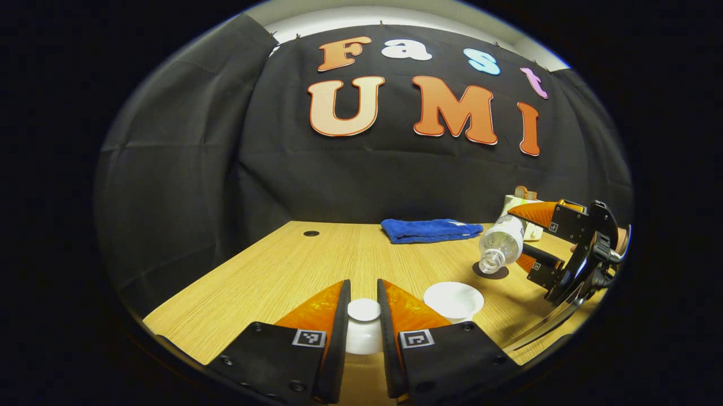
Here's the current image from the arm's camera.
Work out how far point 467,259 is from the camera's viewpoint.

36.8 cm

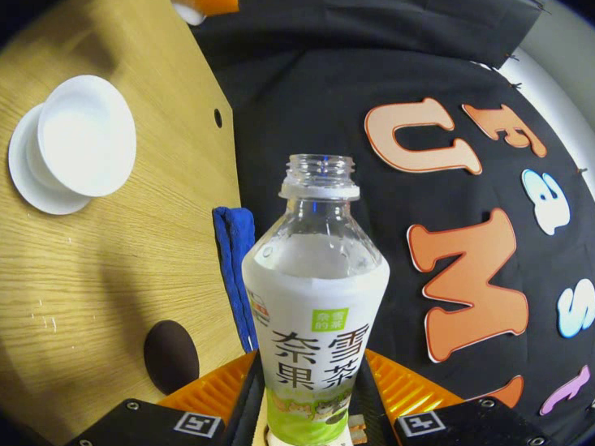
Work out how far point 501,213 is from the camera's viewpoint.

47.7 cm

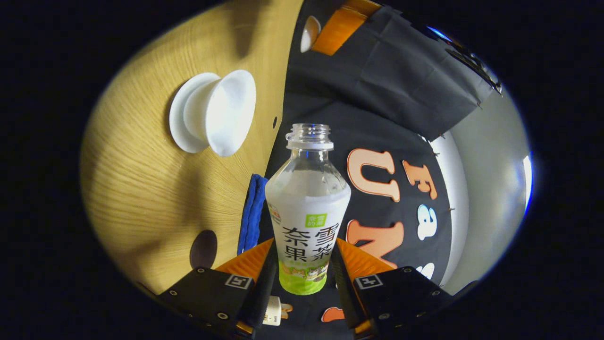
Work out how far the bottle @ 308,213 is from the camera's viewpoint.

7.3 cm

